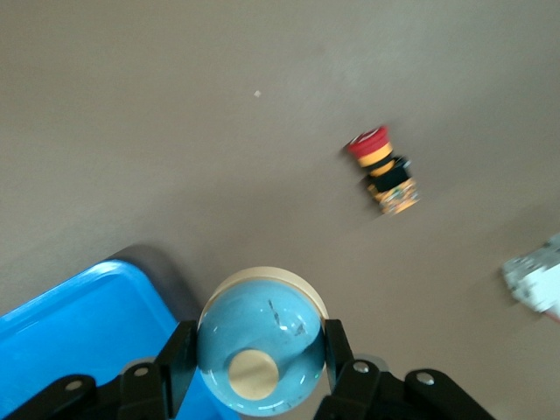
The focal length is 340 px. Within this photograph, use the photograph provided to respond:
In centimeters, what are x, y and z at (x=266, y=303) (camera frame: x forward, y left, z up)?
(14.4, 0.7, -3.9)

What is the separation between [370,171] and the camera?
312 mm

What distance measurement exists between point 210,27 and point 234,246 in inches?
8.16

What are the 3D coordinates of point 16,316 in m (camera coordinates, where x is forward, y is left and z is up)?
(0.312, 0.247, -0.098)

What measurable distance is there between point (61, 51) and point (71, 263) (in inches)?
8.06

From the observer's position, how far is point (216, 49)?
310mm

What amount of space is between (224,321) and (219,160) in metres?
0.212

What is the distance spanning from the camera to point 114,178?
1.082 ft

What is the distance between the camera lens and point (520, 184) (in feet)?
1.109

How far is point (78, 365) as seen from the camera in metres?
0.362

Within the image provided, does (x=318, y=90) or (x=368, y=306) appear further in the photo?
(x=368, y=306)

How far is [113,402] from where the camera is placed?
0.104m

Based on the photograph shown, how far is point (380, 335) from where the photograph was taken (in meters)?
0.366

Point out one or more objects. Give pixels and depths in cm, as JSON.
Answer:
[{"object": "light blue dome bell", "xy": [261, 343], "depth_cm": 13.7}]

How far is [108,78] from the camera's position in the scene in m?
0.312

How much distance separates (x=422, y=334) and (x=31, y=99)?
1.505 ft

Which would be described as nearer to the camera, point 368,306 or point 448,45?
point 448,45
